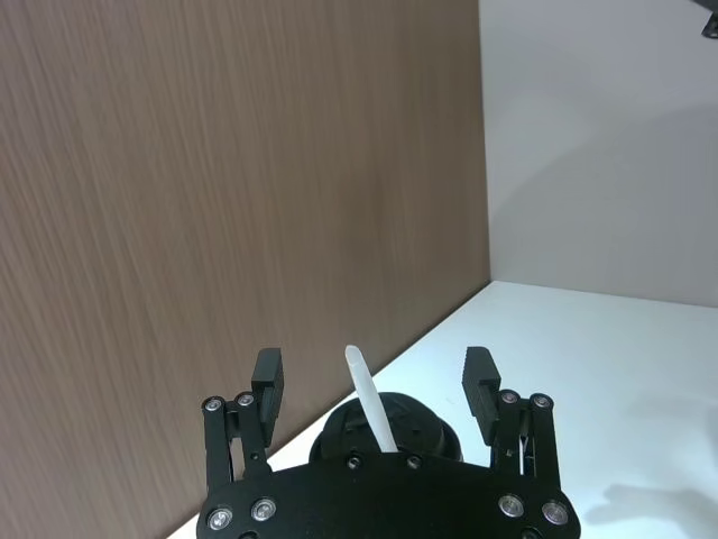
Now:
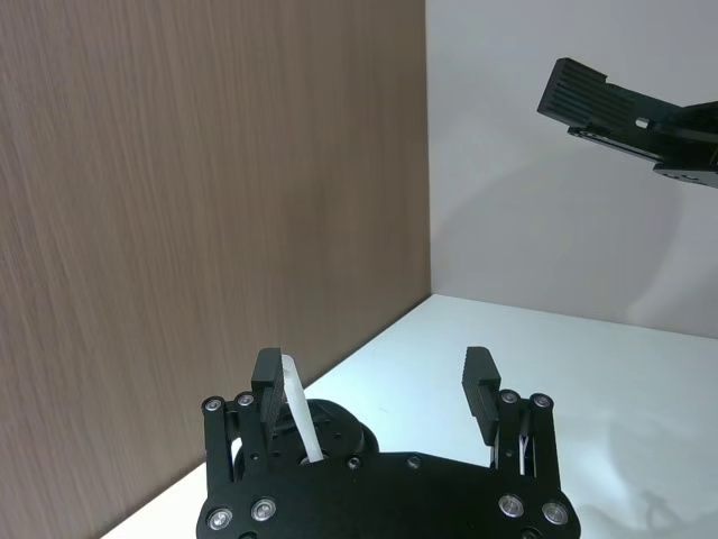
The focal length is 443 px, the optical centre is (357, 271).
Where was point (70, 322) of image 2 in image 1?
[141, 318]
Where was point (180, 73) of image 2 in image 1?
[234, 65]
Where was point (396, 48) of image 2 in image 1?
[446, 26]
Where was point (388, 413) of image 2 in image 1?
[454, 405]
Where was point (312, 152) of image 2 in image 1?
[365, 139]
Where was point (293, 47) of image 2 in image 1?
[343, 32]
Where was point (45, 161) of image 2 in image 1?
[112, 160]
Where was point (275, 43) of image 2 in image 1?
[325, 28]
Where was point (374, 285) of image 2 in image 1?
[431, 274]
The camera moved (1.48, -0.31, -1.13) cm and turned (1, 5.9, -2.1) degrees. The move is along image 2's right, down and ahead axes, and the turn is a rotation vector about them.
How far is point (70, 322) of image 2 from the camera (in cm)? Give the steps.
Same point in image 1: (141, 318)
Lens distortion: small
Corrected for the turn = (141, 318) rotated by (-1, -5.9, 2.1) degrees = (79, 320)
Shift in x = 79 - 70 = 9 px, too small to triangulate
Depth by eye ≈ 30.4 cm
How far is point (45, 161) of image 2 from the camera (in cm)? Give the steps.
Same point in image 1: (112, 160)
Lens distortion: small
Corrected for the turn = (112, 160) rotated by (-1, -5.9, 2.1) degrees = (54, 151)
Shift in y = 151 - 161 = -10 px
Pixels from centre = 151 - 271 = -120 px
Depth = (focal length · move down - pixels from centre · move ahead) / shift = (443 · (-0.31) - (-120) · (-1.13)) / (-10) = (-137.33 - 135.6) / (-10) = -272.93 / (-10) = 27.3 cm
